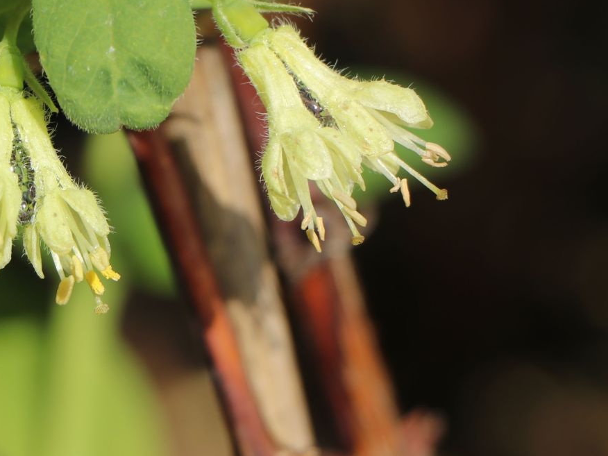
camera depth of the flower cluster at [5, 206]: 123 mm
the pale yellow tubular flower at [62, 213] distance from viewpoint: 123 mm
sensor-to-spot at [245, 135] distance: 151 mm
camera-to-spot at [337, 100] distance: 128 mm
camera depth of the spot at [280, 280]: 162 mm
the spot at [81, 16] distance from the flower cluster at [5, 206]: 18 mm
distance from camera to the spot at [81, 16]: 113 mm
